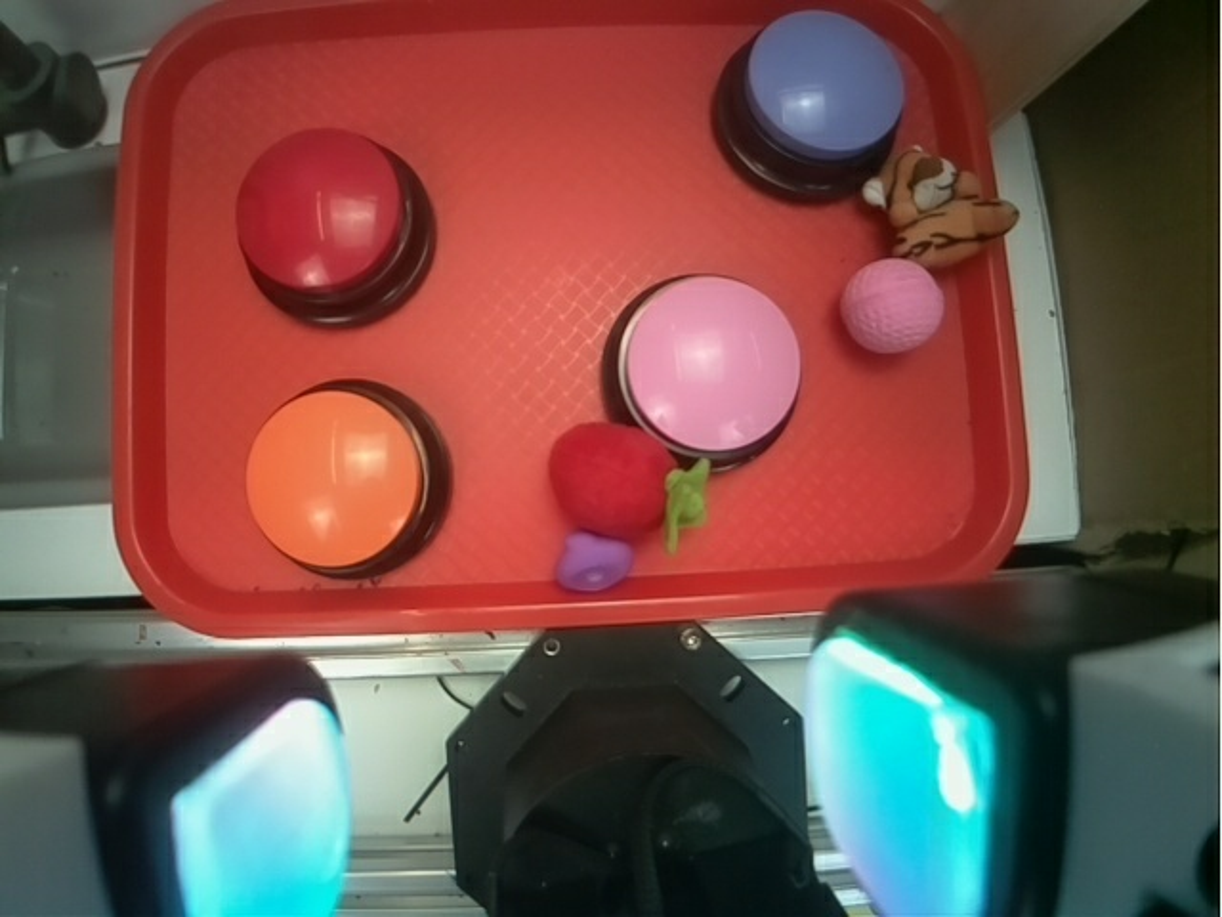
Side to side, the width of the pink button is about 7.6 cm.
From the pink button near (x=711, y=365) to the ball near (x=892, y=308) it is 8.5 cm.
